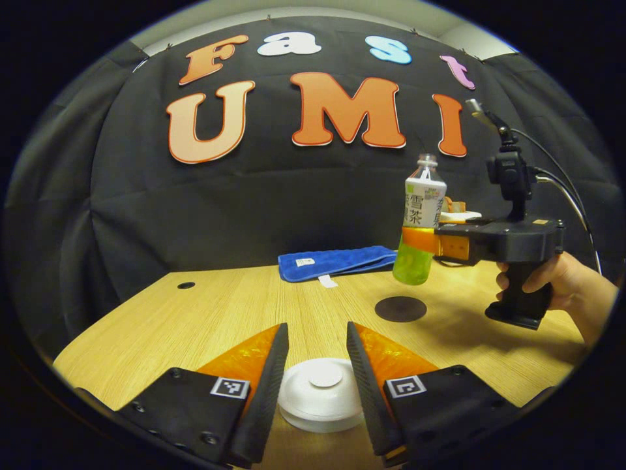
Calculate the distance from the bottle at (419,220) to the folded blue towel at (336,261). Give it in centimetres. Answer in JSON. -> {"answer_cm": 36.2}
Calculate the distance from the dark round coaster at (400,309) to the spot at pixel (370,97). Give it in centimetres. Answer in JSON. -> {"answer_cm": 69.6}
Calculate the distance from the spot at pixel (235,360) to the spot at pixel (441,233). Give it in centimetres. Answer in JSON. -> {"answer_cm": 24.1}
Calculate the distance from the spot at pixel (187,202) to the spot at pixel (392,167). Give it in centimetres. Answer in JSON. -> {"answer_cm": 68.7}
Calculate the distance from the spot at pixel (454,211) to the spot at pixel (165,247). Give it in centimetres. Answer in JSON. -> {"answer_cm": 95.7}
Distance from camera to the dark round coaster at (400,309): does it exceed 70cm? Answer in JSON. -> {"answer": false}
